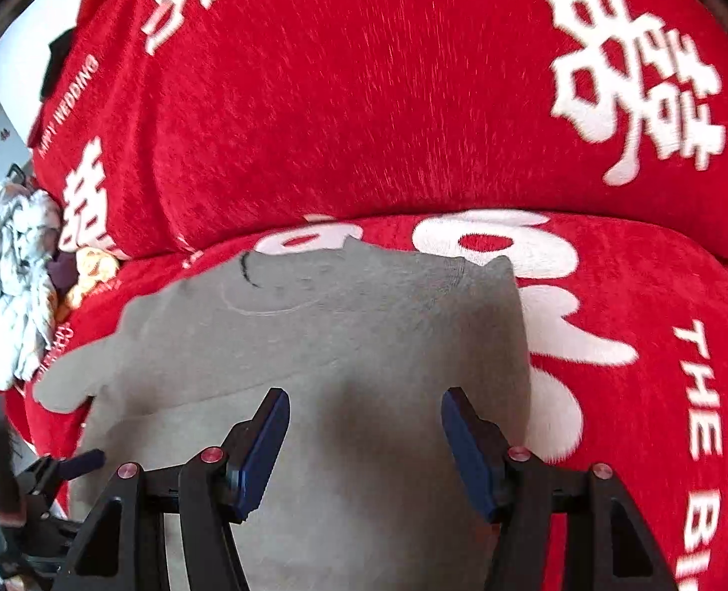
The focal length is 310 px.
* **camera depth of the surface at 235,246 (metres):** 0.369
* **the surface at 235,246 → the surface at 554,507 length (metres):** 0.399
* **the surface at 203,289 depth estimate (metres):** 0.312
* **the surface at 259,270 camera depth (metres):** 0.305
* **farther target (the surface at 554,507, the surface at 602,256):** surface at 602,256
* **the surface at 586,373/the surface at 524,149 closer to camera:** surface at 586,373
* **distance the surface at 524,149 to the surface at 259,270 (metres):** 0.268
